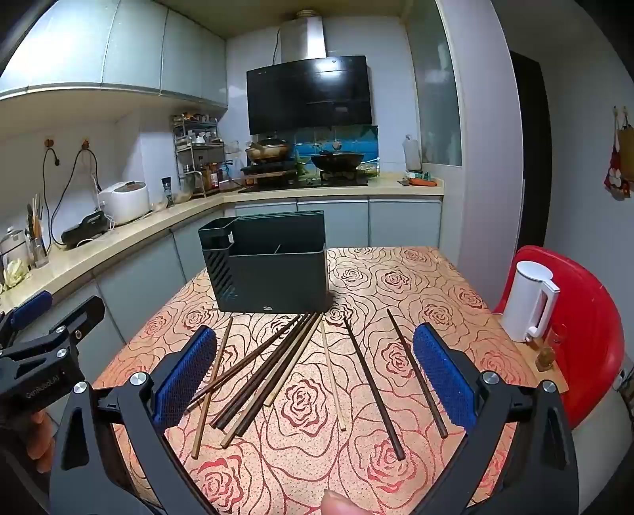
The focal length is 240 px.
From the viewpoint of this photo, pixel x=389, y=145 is 1511 mm away.
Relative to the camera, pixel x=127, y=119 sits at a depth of 942 mm.
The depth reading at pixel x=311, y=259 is 374 mm.
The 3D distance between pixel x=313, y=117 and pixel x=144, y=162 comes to 1099 mm.
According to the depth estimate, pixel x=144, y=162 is 1065 mm from the camera.
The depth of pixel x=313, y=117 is 1417 mm.
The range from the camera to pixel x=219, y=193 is 1495 mm.
